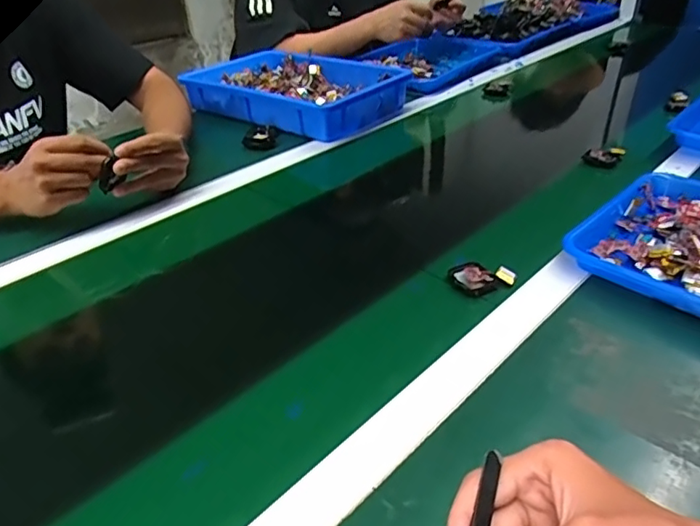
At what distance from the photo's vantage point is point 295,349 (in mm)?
1513

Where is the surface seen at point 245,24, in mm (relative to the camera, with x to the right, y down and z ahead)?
(-223, -508, 1189)

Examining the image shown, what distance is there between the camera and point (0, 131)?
2.808 feet

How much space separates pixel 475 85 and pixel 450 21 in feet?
0.872

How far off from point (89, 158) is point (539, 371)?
52.4 cm

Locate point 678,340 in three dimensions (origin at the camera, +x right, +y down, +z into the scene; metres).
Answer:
(0.291, 0.068, 0.494)

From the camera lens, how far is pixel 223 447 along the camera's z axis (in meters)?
0.391

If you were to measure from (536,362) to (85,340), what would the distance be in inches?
34.33

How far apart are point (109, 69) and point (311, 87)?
35.8 cm

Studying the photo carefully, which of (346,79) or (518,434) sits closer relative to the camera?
(518,434)

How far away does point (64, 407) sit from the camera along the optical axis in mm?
1007

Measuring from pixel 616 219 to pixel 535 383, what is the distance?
27.8 centimetres

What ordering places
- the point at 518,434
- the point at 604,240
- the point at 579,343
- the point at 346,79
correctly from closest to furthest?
the point at 518,434 → the point at 579,343 → the point at 604,240 → the point at 346,79

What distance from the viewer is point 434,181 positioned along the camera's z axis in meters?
2.615

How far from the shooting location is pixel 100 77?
3.108ft

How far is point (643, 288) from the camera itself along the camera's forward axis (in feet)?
1.691

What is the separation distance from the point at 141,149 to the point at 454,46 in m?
0.870

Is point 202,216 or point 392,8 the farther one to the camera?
point 392,8

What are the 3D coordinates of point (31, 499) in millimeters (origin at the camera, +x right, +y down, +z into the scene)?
(-553, 410, 969)

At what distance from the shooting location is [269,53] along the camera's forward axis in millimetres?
1150

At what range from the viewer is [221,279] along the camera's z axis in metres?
1.430

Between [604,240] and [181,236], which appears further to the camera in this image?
[181,236]

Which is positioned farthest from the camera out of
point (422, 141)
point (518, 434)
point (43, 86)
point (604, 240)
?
point (422, 141)
